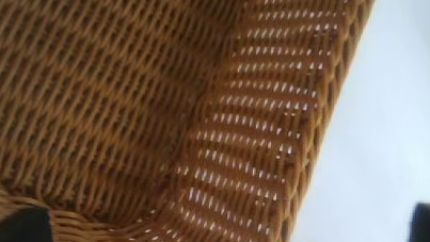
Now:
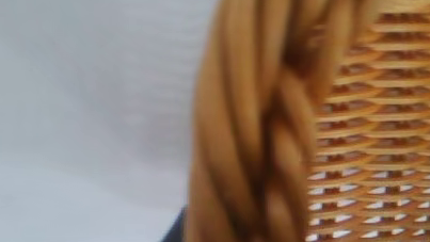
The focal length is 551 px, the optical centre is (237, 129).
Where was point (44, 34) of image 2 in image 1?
out of view
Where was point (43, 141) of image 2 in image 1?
out of view
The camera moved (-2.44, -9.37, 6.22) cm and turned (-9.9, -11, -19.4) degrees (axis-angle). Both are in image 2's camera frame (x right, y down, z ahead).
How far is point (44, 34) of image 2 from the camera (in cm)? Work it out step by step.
Same point in image 1: out of view, so can't triangulate
Depth ≈ 19.6 cm
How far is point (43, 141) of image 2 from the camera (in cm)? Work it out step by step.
Same point in image 1: out of view, so can't triangulate
Depth ≈ 20.8 cm
